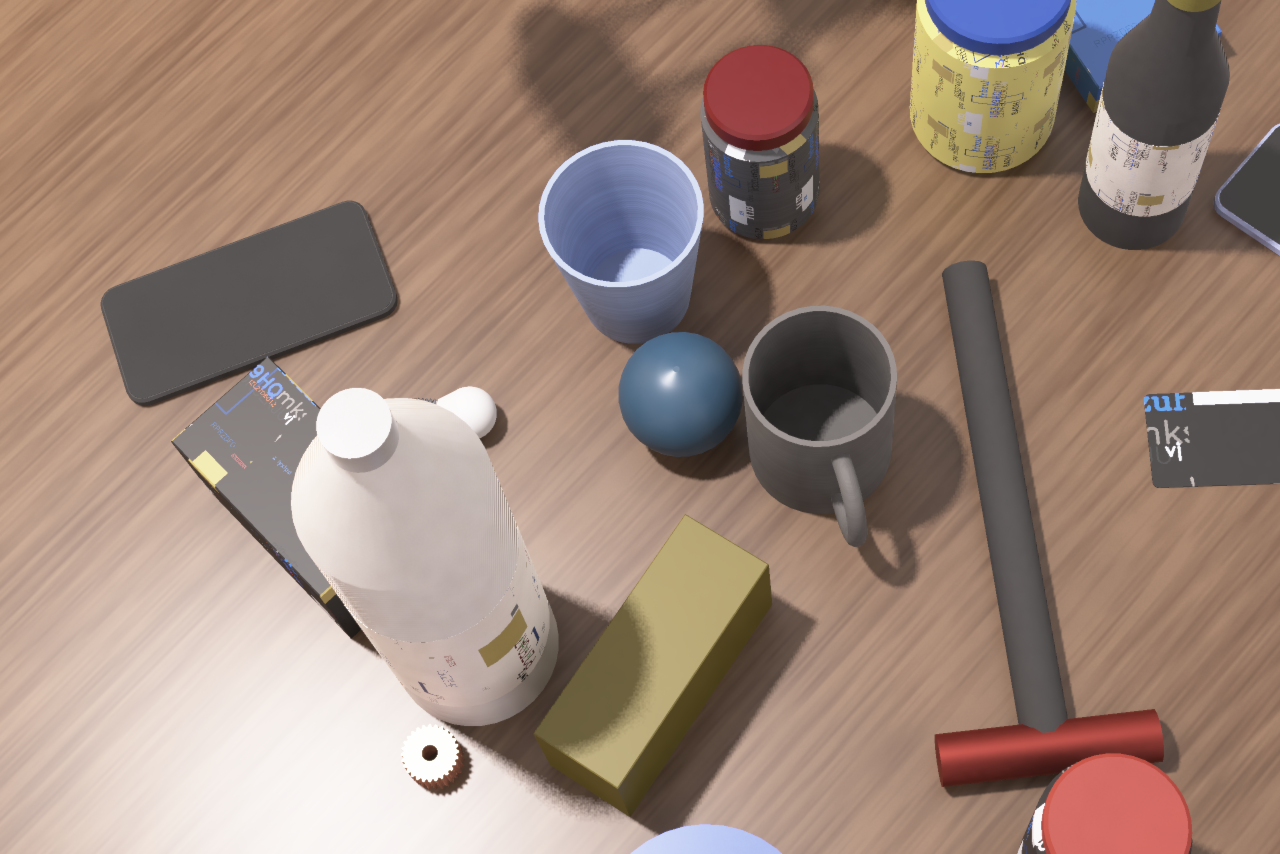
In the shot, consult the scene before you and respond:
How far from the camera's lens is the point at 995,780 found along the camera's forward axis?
104.8 centimetres

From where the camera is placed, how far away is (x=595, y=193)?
3.730 ft

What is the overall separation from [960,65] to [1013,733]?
34.5 centimetres

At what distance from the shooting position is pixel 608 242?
117.7cm

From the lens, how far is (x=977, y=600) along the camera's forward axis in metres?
1.099

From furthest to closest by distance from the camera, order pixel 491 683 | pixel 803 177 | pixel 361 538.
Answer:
pixel 803 177 → pixel 491 683 → pixel 361 538

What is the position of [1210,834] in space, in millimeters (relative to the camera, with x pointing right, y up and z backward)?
(284, -203, -1043)

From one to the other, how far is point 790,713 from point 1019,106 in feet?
1.135

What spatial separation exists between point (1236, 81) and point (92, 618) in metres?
0.709

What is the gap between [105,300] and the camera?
1200mm

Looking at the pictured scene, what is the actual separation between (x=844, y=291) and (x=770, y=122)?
128 millimetres

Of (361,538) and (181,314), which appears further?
(181,314)

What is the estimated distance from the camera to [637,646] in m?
1.034

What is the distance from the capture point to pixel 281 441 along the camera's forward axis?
42.70 inches

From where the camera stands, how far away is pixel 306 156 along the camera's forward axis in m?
1.235

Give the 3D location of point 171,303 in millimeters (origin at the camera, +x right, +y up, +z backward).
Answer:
(-267, 70, -1196)

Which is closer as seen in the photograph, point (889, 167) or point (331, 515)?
point (331, 515)
